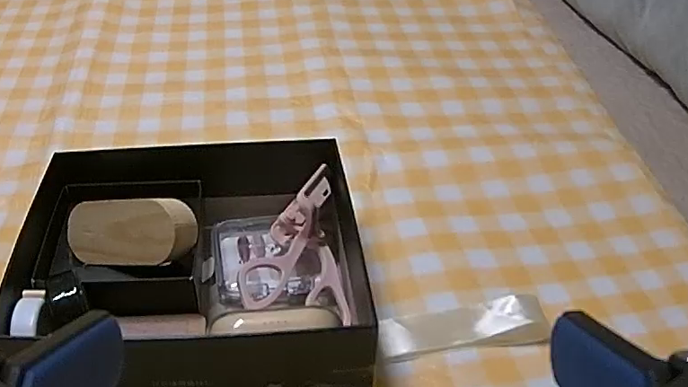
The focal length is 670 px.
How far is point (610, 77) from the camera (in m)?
0.69
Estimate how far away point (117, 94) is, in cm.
60.6
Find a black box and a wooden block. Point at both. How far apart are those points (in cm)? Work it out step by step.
Black box: pixel (275, 373), depth: about 31.9 cm
Wooden block: pixel (136, 232), depth: about 38.3 cm
Difference in the image plane: about 10.8 cm
Depth difference = 38.3 - 31.9 = 6.4 cm
Straight-line distance = sqrt(difference in the image plane^2 + depth difference^2) = sqrt(10.8^2 + 6.4^2) = 12.6 cm
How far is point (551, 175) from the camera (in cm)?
53.4
